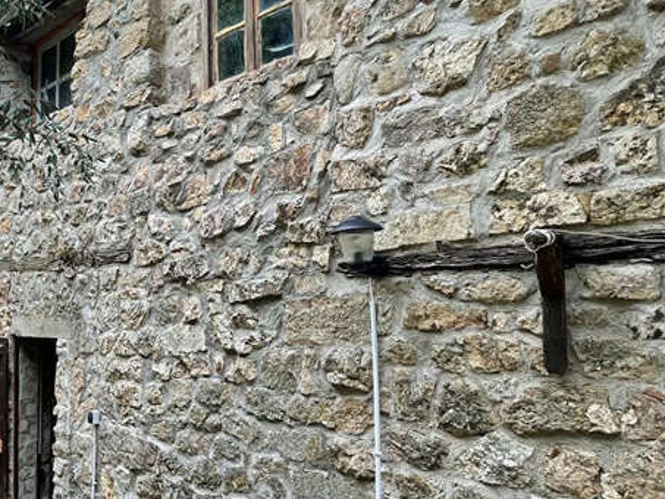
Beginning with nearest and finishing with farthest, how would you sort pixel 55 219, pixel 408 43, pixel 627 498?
pixel 627 498 < pixel 408 43 < pixel 55 219

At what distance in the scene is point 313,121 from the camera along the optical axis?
270 centimetres

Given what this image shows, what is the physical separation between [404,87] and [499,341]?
99 centimetres

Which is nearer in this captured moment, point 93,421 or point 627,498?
point 627,498

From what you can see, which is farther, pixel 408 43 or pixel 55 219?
pixel 55 219

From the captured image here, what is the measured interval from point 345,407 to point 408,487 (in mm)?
362

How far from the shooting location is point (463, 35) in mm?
2361

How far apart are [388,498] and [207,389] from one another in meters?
1.01

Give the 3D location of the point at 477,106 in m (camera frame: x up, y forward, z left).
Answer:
(0.50, 2.31, -0.46)

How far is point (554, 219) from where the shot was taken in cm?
216

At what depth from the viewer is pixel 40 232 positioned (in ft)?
12.9

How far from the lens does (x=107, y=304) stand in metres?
3.45

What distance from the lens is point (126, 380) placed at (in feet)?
10.9

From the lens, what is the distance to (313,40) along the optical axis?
2725 millimetres

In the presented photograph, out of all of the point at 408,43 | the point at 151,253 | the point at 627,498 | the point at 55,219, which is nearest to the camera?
the point at 627,498

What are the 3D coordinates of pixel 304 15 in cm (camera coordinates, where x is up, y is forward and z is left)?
(108, 284, 16)

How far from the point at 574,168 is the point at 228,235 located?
1.46 metres

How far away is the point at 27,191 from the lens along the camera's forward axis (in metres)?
4.05

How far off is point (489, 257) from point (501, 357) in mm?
330

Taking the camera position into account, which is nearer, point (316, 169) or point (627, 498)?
point (627, 498)

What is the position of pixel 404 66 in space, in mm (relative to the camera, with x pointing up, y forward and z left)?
(702, 2467, -234)

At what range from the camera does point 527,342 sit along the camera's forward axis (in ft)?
7.19

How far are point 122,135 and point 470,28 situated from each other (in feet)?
6.52
